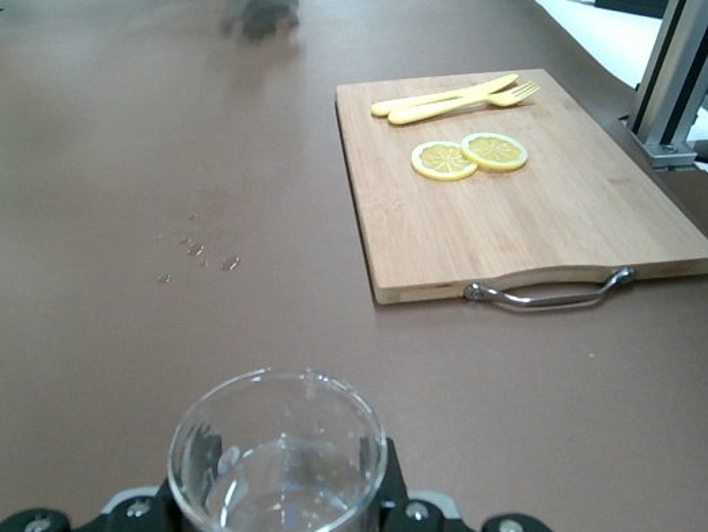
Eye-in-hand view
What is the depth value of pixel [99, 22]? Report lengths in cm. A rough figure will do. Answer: 86cm
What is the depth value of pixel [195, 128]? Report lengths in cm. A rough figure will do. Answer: 56cm
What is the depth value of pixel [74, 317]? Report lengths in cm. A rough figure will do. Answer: 36cm
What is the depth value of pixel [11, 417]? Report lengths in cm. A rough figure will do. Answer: 30cm
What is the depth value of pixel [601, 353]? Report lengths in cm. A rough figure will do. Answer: 33cm
